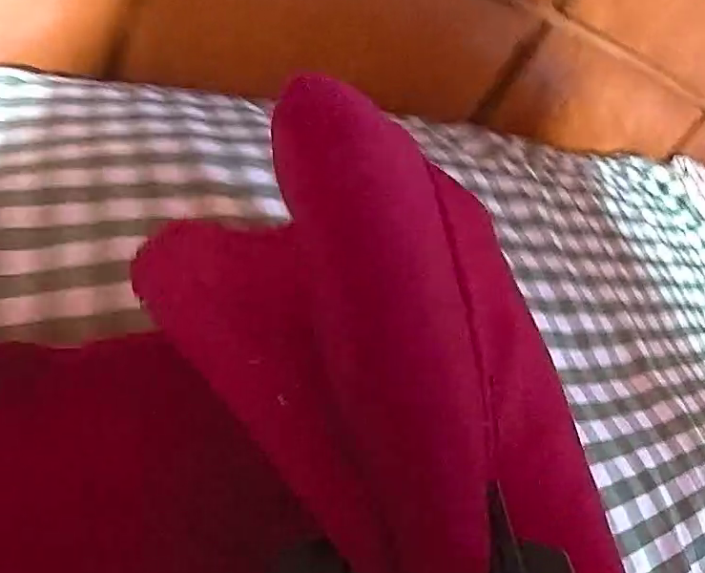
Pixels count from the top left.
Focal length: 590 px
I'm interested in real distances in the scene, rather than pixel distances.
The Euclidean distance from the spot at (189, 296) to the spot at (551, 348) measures 30 cm.
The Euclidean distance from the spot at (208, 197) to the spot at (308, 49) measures 20 cm.
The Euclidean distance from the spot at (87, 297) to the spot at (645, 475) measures 34 cm.
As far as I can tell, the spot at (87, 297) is 25 cm from the camera.
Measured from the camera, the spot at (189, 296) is 13 cm away.
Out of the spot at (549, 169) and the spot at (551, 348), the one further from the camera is the spot at (549, 169).
